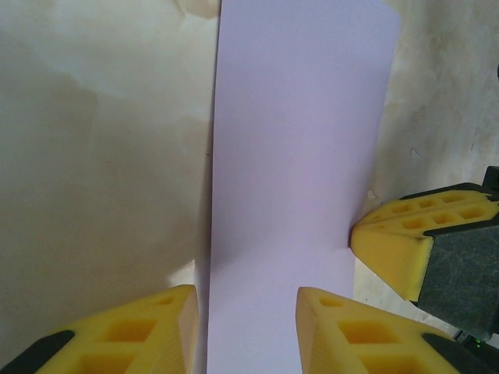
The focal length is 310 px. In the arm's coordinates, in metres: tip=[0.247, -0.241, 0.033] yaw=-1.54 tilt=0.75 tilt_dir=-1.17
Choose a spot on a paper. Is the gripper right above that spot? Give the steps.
Paper: pixel (304, 65)
Going straight down, the gripper lands at: (210, 278)
Gap right in the picture ≈ 0.043 m
Gap up in the picture ≈ 0.076 m
Picture right, in the arm's axes = (cos(yaw), sin(yaw)) = (cos(-1.54), sin(-1.54)) = (0.031, -1.000)
Picture up, in the arm's axes = (-sin(yaw), cos(yaw)) = (1.000, 0.031)
Move = gap right * picture right + gap up * picture up = 0.043 * (0.031, -1.000) + 0.076 * (1.000, 0.031) = (0.077, -0.041) m
Goal = tip + move = (0.247, -0.241) + (0.077, -0.041) = (0.324, -0.282) m
Distance to move = sqrt(0.077^2 + (-0.041)^2) = 0.087 m
Lined up (within 0.02 m)? 0.087 >= 0.02, so no
